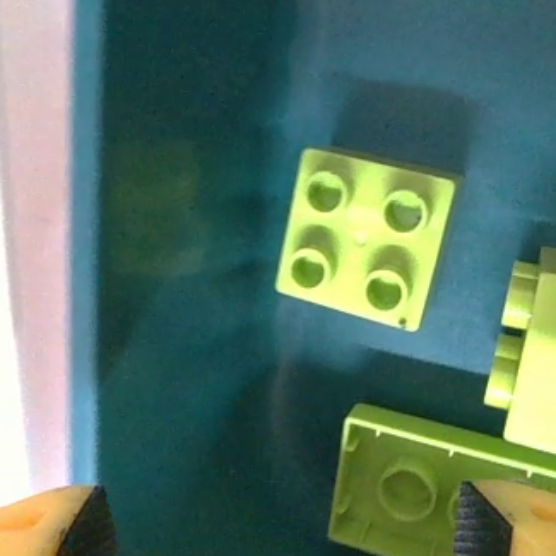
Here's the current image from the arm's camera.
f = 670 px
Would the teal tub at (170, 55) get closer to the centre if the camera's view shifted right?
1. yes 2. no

2

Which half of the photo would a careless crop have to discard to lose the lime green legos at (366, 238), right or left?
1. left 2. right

2

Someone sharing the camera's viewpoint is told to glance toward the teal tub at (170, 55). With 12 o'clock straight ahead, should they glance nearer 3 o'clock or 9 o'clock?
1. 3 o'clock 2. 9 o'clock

2

